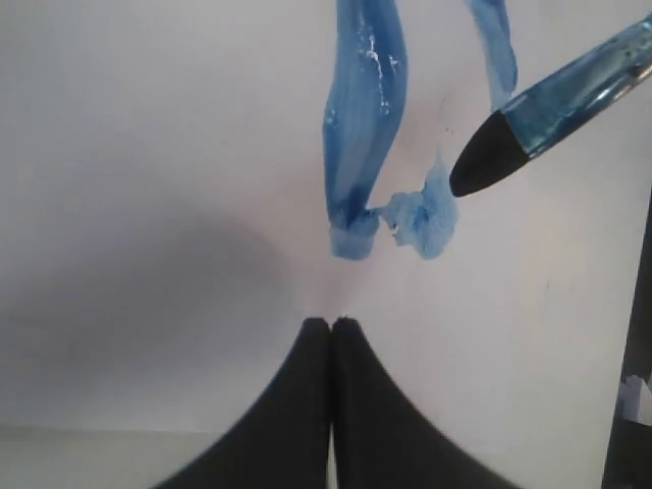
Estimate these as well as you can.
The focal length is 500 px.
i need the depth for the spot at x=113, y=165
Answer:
11.3 centimetres
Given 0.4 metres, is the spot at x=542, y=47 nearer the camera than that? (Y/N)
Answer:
Y
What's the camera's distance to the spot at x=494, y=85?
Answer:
22.0 centimetres
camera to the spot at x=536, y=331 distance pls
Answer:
22.0 centimetres
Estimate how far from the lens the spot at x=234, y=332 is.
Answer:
12.6 centimetres
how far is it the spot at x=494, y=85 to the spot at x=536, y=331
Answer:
10.9 centimetres
